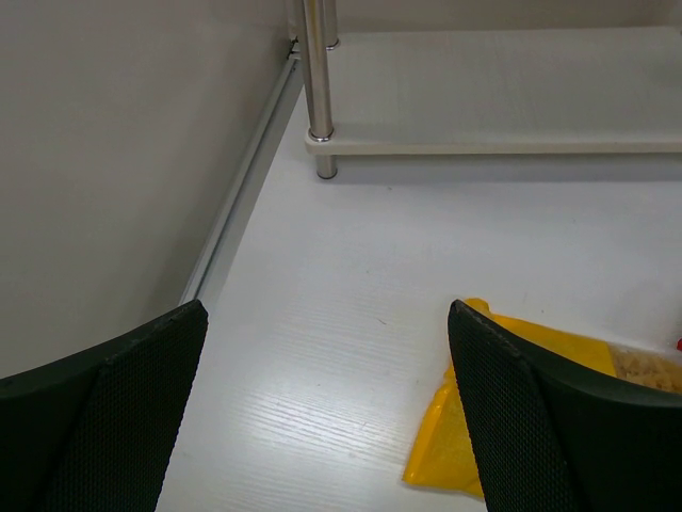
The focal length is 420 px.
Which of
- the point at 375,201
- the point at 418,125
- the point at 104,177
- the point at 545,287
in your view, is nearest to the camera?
the point at 104,177

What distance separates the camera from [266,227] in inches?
19.24

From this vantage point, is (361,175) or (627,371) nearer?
(627,371)

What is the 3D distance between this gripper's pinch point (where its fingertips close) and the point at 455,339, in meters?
0.046

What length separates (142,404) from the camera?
4.05 inches

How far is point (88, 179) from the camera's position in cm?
33.5

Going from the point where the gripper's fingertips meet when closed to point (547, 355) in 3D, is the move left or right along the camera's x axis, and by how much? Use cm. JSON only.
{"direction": "right", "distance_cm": 5.2}

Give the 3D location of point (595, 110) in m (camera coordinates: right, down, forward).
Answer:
(0.284, -0.167, 0.463)

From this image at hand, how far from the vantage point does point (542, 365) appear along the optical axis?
0.282 ft

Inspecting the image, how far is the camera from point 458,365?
132mm

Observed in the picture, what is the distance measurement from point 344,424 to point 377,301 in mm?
125

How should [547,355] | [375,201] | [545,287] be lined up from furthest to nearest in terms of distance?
[375,201], [545,287], [547,355]

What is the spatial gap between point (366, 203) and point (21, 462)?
0.450 m

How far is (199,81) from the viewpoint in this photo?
0.459 meters

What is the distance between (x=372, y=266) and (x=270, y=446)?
8.07 inches

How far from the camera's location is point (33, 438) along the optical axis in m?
0.068

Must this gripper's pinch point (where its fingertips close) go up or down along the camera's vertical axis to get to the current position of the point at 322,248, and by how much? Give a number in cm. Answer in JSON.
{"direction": "up", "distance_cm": 3.0}

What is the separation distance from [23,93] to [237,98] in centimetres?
30.6

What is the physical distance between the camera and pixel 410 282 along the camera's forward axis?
1.461 feet

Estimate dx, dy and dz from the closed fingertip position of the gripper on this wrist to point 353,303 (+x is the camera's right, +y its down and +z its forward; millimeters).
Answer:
(19, 29, 287)

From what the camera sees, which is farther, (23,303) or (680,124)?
(680,124)

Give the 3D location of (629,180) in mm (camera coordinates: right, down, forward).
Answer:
(346, -95, 497)

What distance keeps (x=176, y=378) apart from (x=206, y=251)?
1.295ft

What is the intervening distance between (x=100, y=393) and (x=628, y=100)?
574mm

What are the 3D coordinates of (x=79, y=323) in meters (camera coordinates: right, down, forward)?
(-0.223, 0.054, 0.353)

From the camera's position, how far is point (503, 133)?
0.452m

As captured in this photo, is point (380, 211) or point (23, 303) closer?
point (23, 303)
